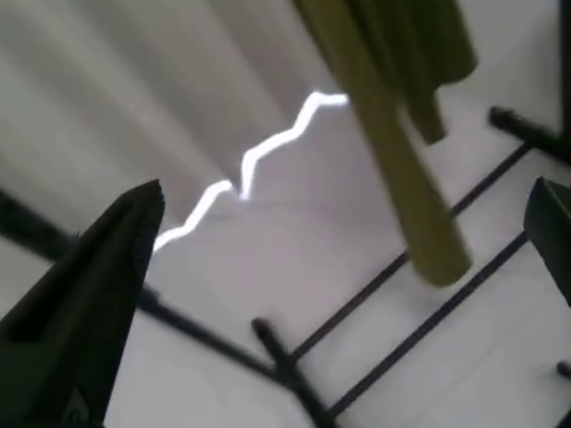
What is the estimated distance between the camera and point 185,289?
1214 mm

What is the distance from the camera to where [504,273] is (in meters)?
0.878

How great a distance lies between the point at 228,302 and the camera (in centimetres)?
113.1

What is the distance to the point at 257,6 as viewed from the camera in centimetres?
112.0

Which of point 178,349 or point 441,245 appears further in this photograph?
point 178,349

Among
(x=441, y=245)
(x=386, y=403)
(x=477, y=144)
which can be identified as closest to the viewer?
(x=441, y=245)

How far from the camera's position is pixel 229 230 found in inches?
49.61

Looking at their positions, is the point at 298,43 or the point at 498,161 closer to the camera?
the point at 498,161

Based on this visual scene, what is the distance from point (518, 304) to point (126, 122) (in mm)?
919

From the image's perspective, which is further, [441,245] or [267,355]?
[267,355]

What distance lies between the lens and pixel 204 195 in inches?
52.80

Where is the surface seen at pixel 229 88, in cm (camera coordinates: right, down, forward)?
(-13.9, -31.7, 120.4)

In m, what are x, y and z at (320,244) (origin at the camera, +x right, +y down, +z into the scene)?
(0.084, 0.070, 1.105)

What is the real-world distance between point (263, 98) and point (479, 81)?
551mm

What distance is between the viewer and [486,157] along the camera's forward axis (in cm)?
102.5

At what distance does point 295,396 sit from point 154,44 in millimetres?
802

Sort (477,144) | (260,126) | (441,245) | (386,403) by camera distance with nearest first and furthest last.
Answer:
(441,245)
(386,403)
(477,144)
(260,126)

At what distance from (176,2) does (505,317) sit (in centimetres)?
92.0

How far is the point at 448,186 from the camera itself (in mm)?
1032

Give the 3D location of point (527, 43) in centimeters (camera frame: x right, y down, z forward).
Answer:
(60.9, -42.9, 115.3)

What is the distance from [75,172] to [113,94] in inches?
8.10

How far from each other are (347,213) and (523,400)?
53.2 centimetres

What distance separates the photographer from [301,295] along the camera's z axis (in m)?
1.052
